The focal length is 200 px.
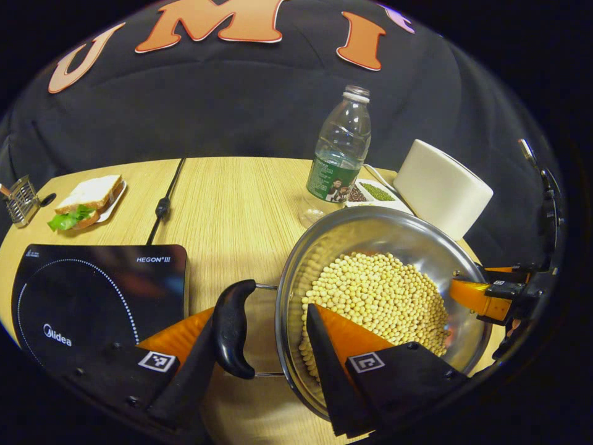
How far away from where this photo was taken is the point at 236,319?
103mm

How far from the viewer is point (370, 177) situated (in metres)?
0.483

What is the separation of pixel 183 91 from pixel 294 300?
466 mm

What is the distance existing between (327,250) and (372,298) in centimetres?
8.4

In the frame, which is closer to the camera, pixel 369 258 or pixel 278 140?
pixel 369 258

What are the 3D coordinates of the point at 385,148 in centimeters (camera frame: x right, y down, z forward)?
(25.4, -22.7, 47.0)

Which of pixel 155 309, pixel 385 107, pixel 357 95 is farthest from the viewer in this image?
pixel 385 107

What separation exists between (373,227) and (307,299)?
0.394 feet

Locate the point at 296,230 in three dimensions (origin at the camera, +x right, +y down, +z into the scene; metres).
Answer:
(0.001, 0.012, 0.274)

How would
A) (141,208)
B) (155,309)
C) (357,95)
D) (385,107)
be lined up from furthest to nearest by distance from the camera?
(385,107) → (141,208) → (357,95) → (155,309)

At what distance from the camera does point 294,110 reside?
0.378m

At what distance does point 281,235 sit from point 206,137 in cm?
32.5

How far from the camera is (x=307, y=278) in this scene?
186 mm

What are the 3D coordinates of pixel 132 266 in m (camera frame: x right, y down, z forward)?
(-0.140, 0.045, 0.124)

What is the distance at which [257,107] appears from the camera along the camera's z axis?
14.16 inches

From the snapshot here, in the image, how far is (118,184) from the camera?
23.8 cm

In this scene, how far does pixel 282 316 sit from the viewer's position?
10.8 cm

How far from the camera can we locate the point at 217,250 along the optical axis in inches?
8.52

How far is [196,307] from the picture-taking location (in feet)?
0.512

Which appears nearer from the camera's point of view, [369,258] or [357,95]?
[357,95]

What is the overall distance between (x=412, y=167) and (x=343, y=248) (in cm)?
32.2

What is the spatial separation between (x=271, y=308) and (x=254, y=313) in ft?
0.061

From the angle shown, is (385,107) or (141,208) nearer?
(141,208)
